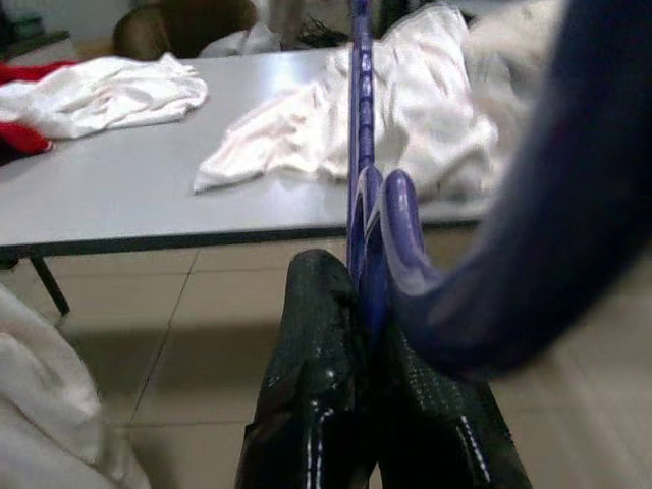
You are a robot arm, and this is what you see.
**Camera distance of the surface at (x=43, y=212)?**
41.3 centimeters from the camera.

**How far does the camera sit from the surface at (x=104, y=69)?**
Roughly 73.0 centimeters from the viewpoint.

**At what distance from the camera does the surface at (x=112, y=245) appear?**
37.1 centimeters, roughly.

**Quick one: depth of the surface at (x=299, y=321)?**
Depth: 6.8 centimeters.

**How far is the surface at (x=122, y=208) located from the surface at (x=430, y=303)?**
Roughly 40.8 centimeters in a straight line.

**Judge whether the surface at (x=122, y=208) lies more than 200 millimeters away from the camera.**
yes

